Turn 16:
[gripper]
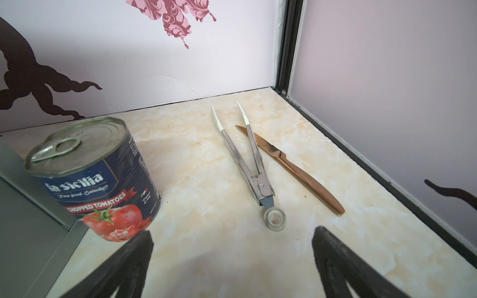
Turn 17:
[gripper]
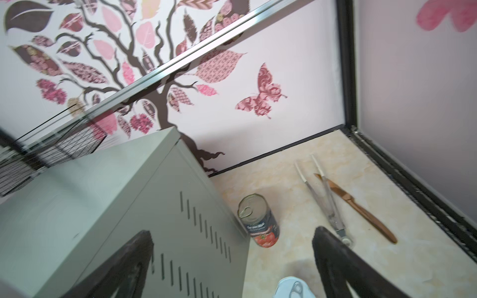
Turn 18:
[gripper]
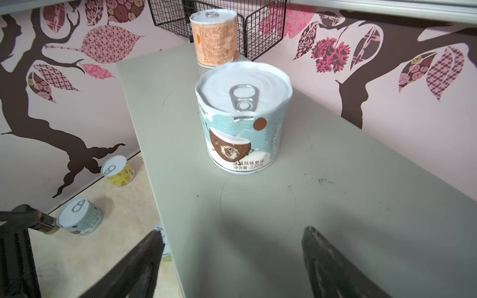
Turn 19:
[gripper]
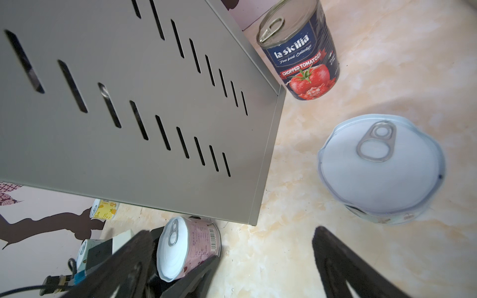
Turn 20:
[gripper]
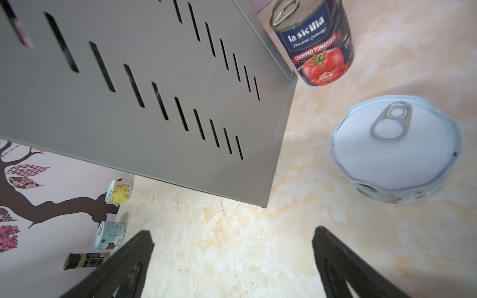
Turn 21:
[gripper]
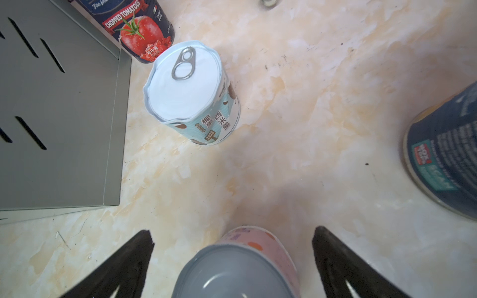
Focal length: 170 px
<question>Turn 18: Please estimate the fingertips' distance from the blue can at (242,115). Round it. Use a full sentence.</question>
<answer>The distance separating the blue can at (242,115) from the fingertips is 3 in.</answer>
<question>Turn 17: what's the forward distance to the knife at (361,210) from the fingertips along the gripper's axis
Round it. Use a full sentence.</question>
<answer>The approach depth from the fingertips to the knife at (361,210) is about 8 in.</answer>
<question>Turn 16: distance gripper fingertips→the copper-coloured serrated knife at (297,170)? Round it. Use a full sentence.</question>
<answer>Measured from the fingertips, the copper-coloured serrated knife at (297,170) is 7 in away.</answer>
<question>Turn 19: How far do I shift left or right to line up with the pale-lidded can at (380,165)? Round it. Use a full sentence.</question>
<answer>Relative to the jaws, the side-to-side position of the pale-lidded can at (380,165) is 4 in to the right.</answer>
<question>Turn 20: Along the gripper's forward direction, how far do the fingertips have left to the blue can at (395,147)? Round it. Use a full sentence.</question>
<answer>Counting only the direction the gripper points, the blue can at (395,147) is ahead of the jaw tips by 2 in.</answer>
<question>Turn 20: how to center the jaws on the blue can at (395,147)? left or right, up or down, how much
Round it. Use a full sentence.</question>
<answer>The in-plane displacement between the gripper axis and the blue can at (395,147) amounts to 5 in to the right and 1 in up.</answer>
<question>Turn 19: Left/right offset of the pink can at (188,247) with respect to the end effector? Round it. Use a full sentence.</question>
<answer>To be in line with the pink can at (188,247), the fingertips should slide 2 in to the left.</answer>
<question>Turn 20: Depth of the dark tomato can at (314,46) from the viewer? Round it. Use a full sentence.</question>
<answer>The scene depth at the dark tomato can at (314,46) is 8 in.</answer>
